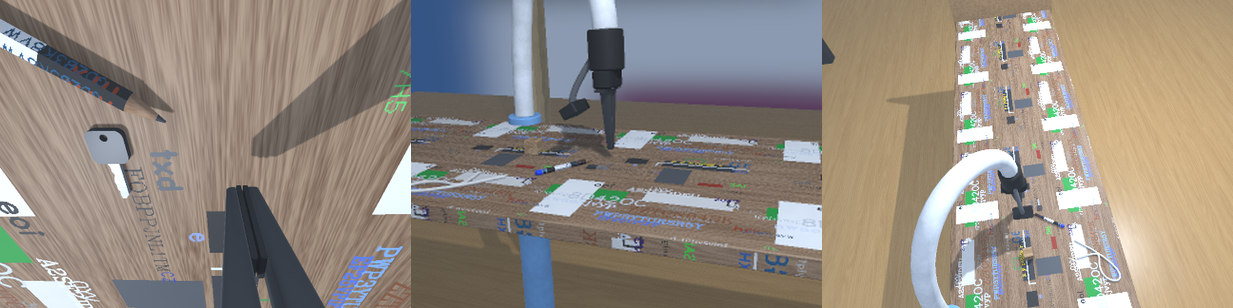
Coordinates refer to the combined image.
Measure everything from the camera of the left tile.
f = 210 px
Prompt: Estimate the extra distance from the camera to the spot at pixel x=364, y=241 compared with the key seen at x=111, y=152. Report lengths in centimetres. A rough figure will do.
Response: 3 centimeters

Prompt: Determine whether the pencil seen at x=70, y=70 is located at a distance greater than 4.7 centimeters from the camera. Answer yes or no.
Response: Yes

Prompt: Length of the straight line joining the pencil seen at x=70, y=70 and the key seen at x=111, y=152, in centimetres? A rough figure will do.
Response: 4 centimeters

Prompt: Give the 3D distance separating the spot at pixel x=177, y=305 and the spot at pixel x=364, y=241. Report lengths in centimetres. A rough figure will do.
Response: 18 centimeters

